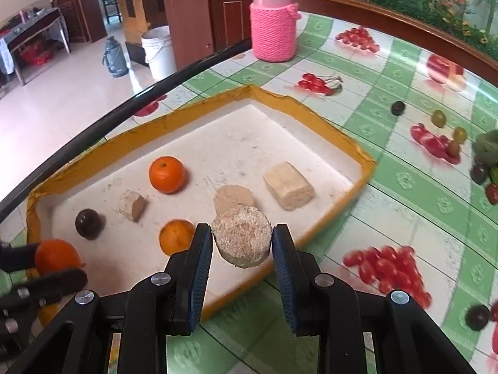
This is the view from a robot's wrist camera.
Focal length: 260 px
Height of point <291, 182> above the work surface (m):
0.03
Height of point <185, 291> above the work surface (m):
0.11
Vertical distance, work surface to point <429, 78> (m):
0.02
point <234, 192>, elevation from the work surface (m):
0.03
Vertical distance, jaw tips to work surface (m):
0.07
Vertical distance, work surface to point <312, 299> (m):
0.11
